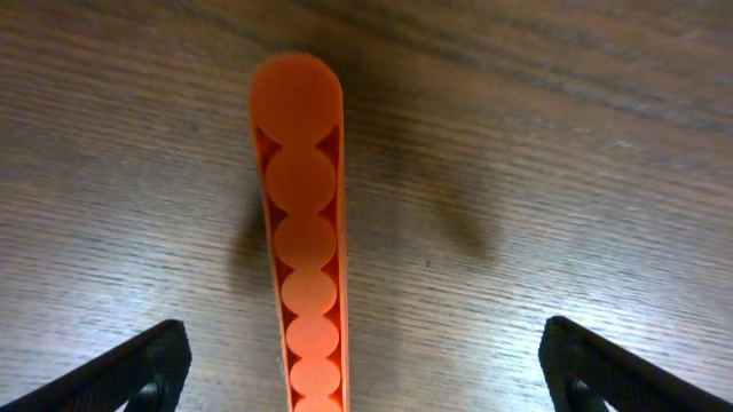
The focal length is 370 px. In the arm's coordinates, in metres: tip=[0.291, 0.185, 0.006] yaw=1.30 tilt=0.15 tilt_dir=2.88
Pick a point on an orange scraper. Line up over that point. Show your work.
Orange scraper: pixel (296, 103)
Going straight down, the gripper lands at: (364, 300)
Offset right in the picture ≈ -0.013 m
Offset up in the picture ≈ 0.059 m
Picture right, in the arm's axes = (cos(yaw), sin(yaw)) = (cos(1.30), sin(1.30)) = (0.267, 0.964)
Picture up, in the arm's axes = (-sin(yaw), cos(yaw)) = (-0.964, 0.267)
Move = offset right × picture right + offset up × picture up = -0.013 × (0.267, 0.964) + 0.059 × (-0.964, 0.267) = (-0.060, 0.003) m
Target = tip + move = (0.291, 0.185) + (-0.060, 0.003) = (0.231, 0.188) m
Length of the move = √((-0.060)² + 0.003²) = 0.060 m
Already lined up (within 0.02 m)? 0.060 ≥ 0.02, so no
